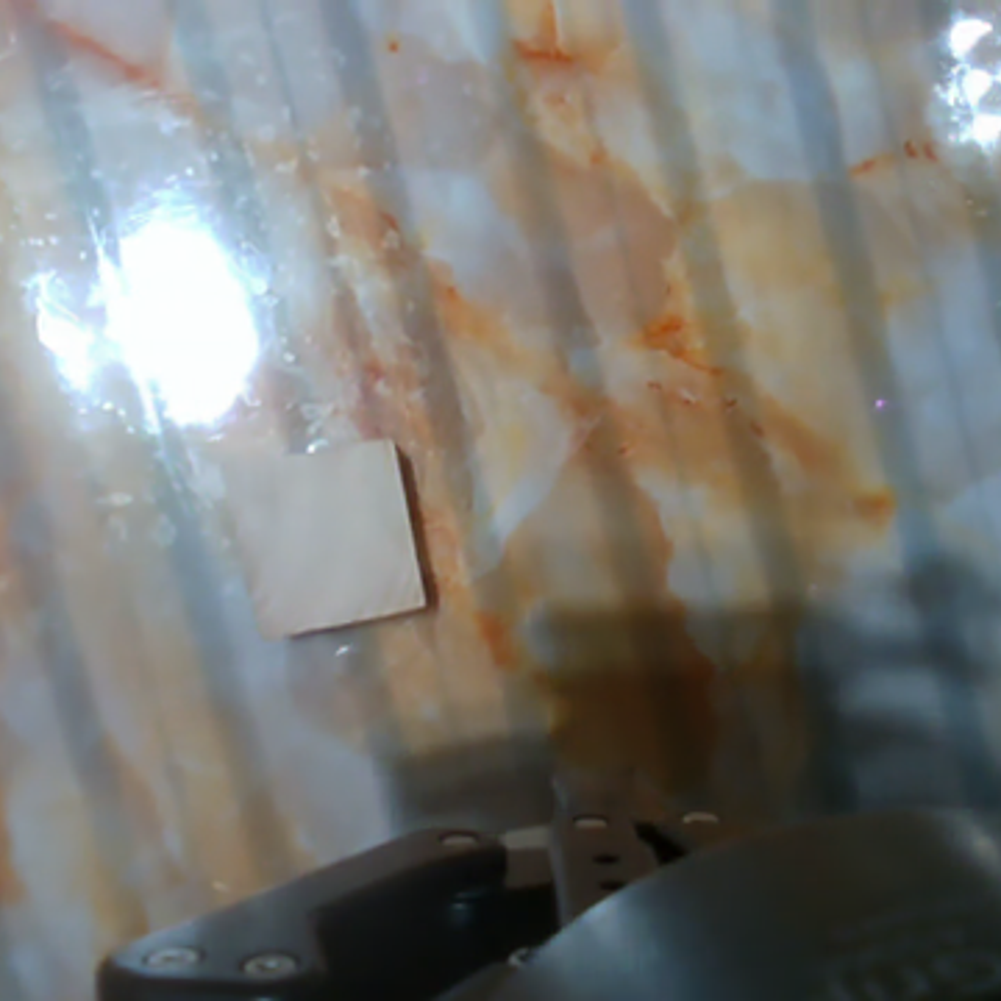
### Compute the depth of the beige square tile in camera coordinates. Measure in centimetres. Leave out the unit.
34.5

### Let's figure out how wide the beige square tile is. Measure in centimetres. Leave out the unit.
4.8

